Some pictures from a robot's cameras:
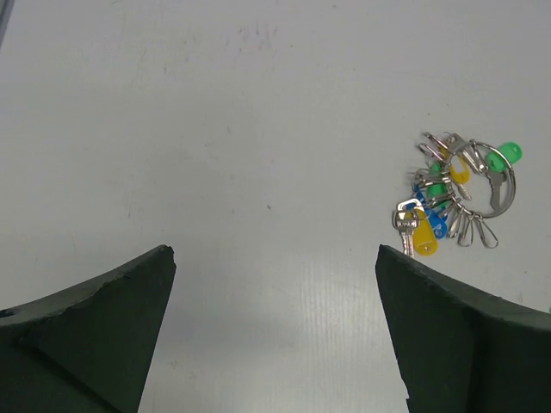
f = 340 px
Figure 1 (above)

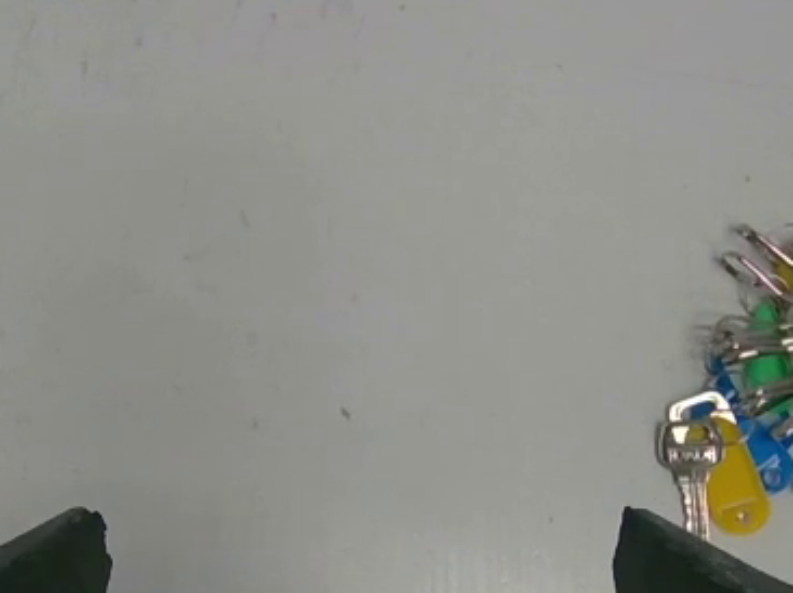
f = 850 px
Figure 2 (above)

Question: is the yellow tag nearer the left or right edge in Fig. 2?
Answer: right

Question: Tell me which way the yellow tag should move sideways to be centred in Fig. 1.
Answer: left

